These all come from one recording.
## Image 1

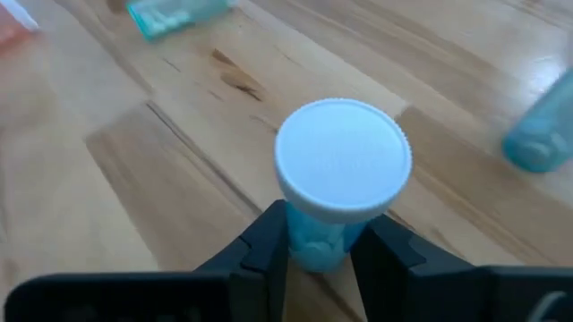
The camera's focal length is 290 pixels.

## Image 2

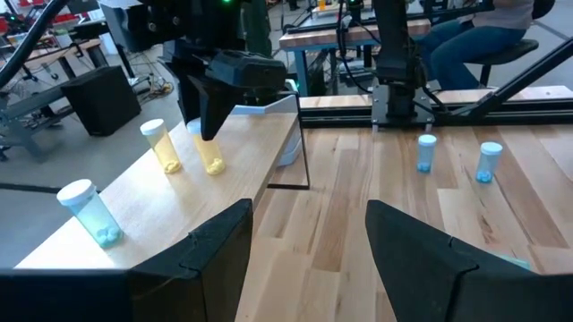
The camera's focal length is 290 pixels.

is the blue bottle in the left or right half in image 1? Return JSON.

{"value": "right"}

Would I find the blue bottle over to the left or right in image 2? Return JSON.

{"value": "left"}

